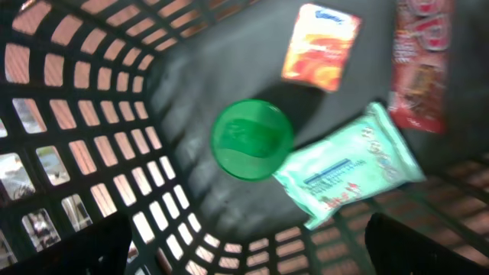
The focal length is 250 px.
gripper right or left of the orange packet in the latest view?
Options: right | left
left
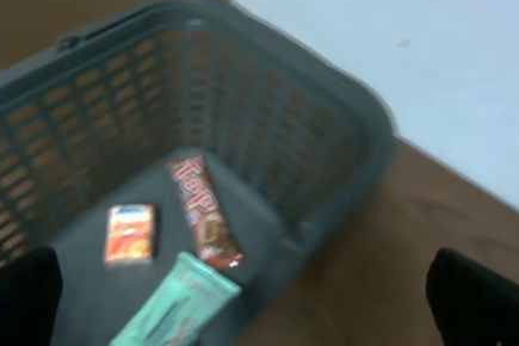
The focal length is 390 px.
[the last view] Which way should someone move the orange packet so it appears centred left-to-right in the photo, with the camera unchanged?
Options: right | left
right
